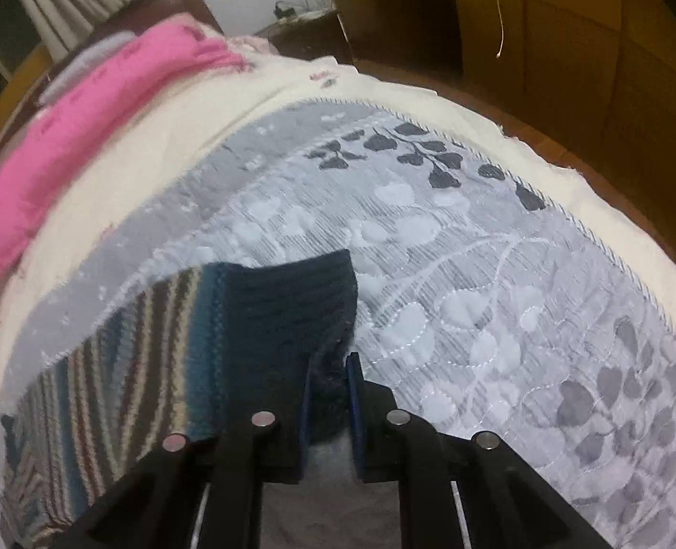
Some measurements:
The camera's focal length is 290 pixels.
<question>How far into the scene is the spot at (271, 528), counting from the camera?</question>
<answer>99 millimetres</answer>
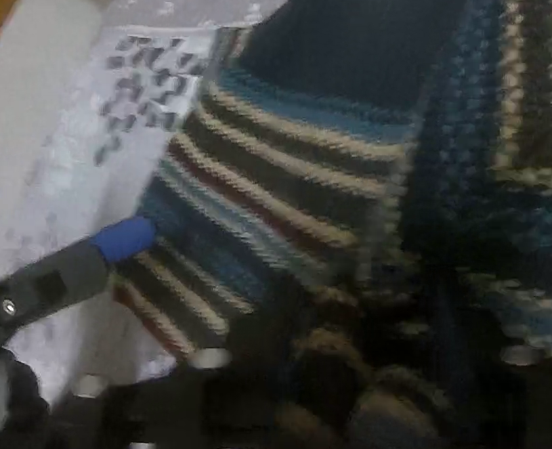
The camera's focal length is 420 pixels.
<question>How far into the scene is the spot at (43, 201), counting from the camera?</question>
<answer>504 millimetres</answer>
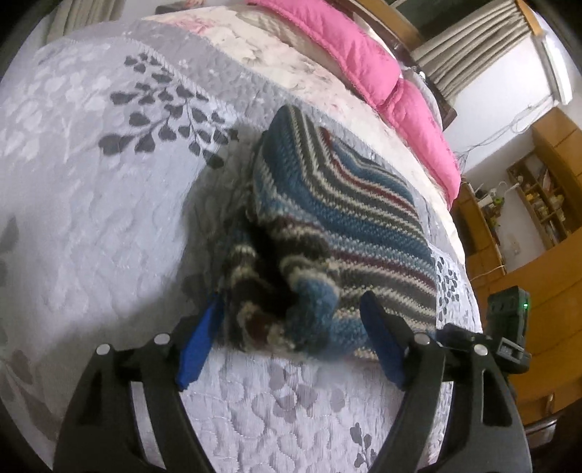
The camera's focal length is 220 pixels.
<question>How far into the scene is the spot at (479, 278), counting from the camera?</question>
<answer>1389 millimetres</answer>
